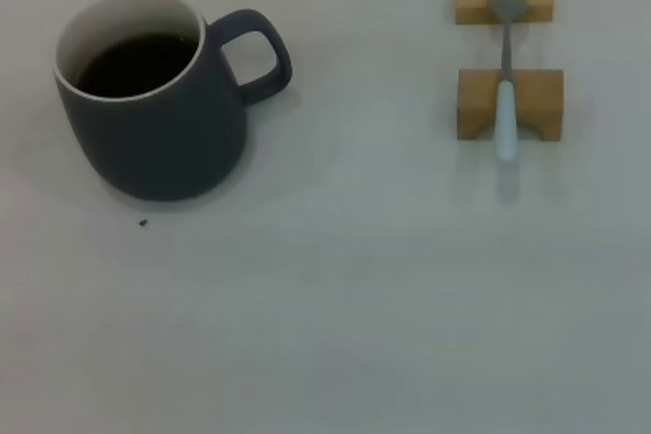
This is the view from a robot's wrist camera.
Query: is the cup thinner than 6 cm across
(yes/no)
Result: No.
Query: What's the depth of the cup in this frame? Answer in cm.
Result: 52.5
